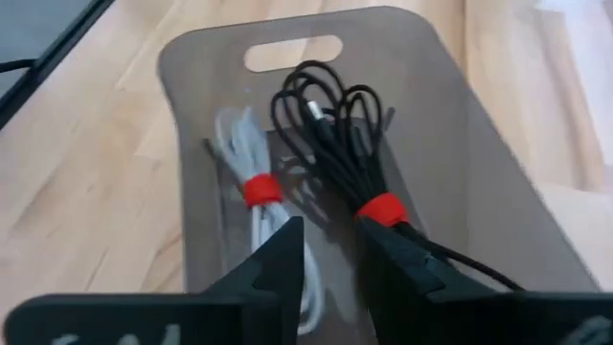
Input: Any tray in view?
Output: yes
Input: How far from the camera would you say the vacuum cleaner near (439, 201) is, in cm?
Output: vacuum cleaner not visible
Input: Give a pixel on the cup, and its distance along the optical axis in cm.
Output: cup not found
